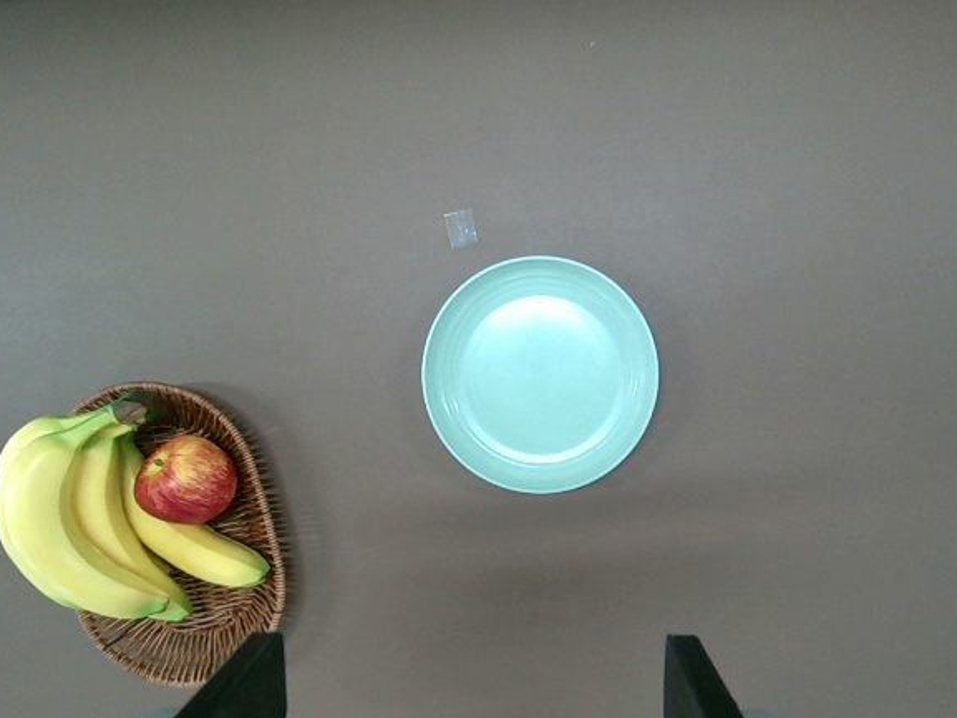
Vertically, in the tool's frame, how far is it from the tool tip's line to the mint-green plate near (x=539, y=372) (inches)? No need to be exact.
2 in up
The mint-green plate near (x=539, y=372) sideways from the fingers: how far (inches)? No need to be exact.
1 in right
In the direction the gripper is pointing, how far off is the mint-green plate near (x=539, y=372) (inches)? No need to be exact.
16 in
